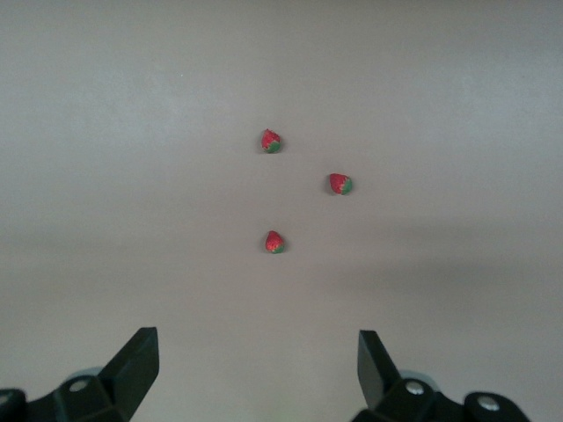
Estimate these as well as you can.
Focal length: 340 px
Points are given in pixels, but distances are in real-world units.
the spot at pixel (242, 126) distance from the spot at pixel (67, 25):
32 cm.
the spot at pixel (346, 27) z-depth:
52 cm.
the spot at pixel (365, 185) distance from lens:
56 cm.
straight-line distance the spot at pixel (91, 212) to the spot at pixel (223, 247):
23 cm.
